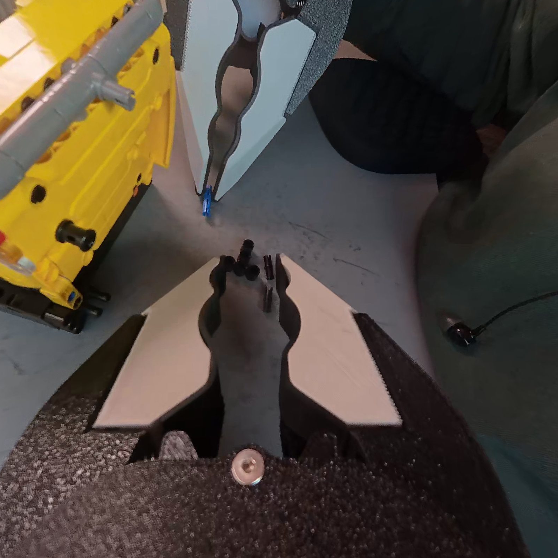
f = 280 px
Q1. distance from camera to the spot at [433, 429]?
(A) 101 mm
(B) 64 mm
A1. (B)

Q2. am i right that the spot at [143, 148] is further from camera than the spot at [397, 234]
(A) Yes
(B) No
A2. (B)

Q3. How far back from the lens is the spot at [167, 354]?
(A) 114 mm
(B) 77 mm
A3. (B)

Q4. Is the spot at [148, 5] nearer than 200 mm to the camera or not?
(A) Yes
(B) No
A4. (A)

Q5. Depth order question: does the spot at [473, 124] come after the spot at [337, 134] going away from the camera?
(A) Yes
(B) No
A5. (A)

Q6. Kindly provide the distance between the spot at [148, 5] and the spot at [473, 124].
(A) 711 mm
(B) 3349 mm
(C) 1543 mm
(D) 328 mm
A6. (D)

